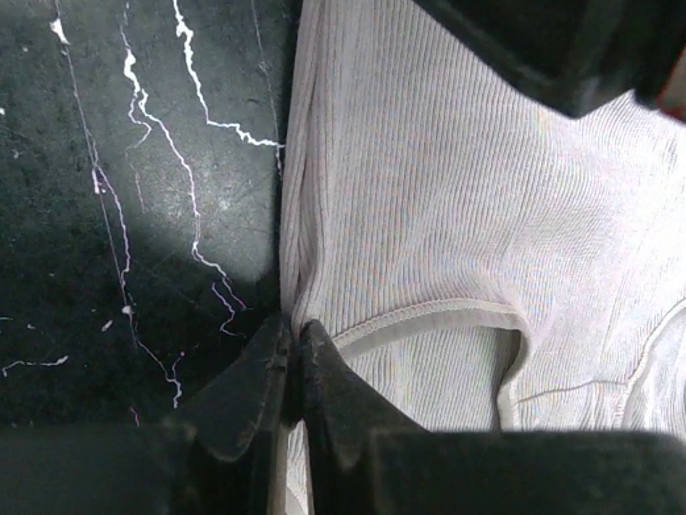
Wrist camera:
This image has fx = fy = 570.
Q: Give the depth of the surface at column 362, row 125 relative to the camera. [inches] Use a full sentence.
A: From where the picture was taken, the surface at column 362, row 125 is about 6 in away.
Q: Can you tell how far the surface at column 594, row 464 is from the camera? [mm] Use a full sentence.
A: In this image, the depth of the surface at column 594, row 464 is roughly 33 mm.
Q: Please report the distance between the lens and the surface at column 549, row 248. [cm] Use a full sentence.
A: Looking through the camera, the surface at column 549, row 248 is about 20 cm away.
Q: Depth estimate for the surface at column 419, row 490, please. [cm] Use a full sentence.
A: The surface at column 419, row 490 lies at roughly 3 cm from the camera.
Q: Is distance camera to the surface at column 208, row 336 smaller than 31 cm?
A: Yes
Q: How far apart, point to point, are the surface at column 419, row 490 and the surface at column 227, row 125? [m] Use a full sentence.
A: In the real scene, the surface at column 419, row 490 and the surface at column 227, row 125 are separated by 0.11 m, point to point.
